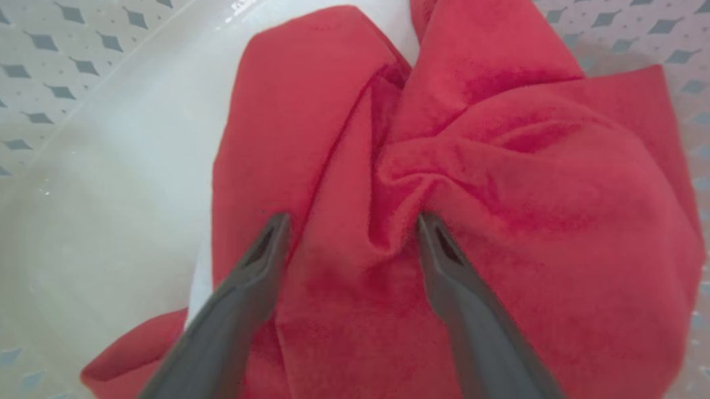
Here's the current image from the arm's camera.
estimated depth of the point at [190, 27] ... 0.140 m
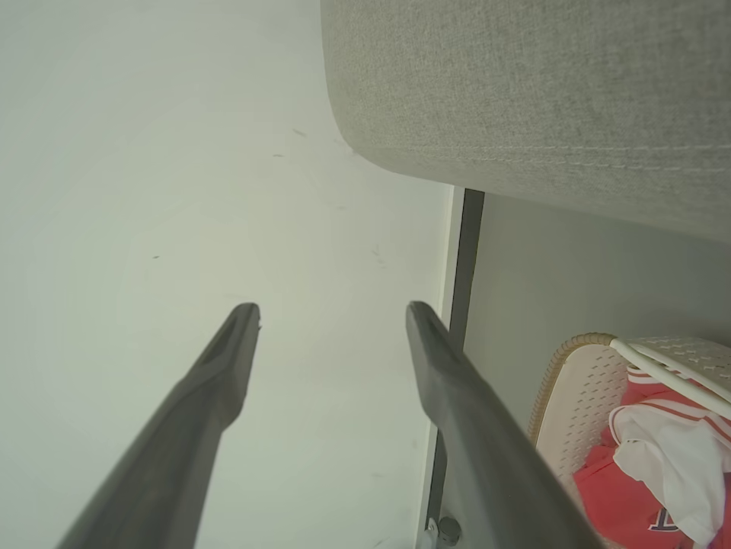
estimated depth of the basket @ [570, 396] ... 0.408 m
